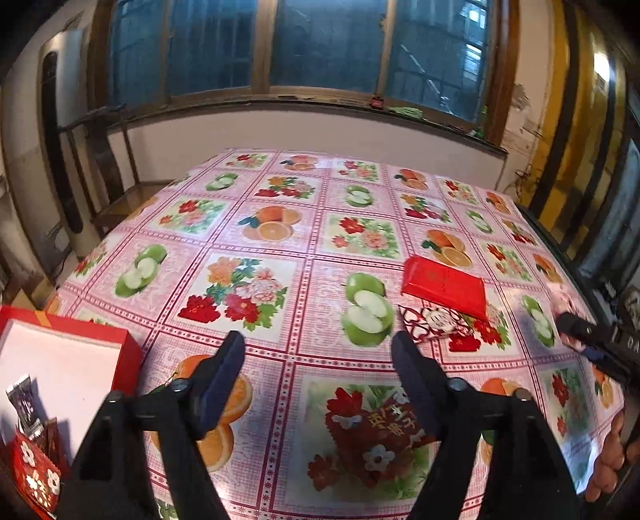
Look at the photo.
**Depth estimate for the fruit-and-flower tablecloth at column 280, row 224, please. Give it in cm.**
31.2 cm

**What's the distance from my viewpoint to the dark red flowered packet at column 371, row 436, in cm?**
13.4 cm

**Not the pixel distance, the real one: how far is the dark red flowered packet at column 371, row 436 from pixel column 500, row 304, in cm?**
21.8 cm

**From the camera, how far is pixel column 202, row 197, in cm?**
35.3 cm

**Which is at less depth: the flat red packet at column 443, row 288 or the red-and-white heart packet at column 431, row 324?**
the red-and-white heart packet

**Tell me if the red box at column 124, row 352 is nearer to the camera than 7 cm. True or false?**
false

